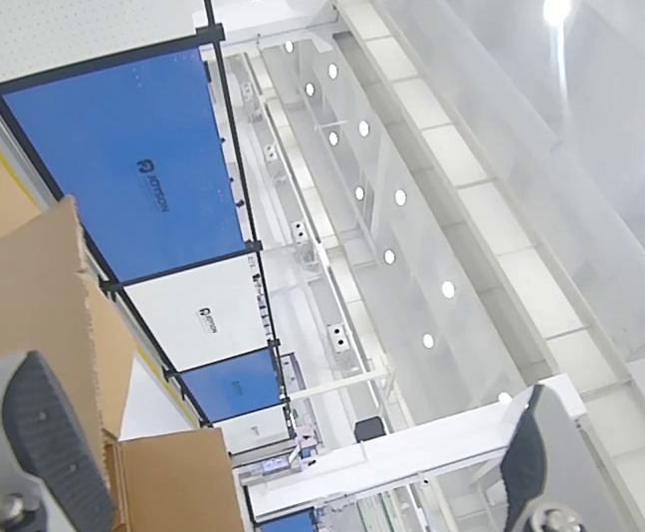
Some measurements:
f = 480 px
depth of the spot at (173, 49)
[A] 2.26 m
[B] 4.06 m
-> A
Now find how far the spot at (90, 111) is from the spot at (627, 93).
[A] 2.44 m
[B] 4.44 m
-> B
Tell me if the spot at (613, 329) is farther away than the spot at (369, 512).
[A] Yes
[B] No
-> B
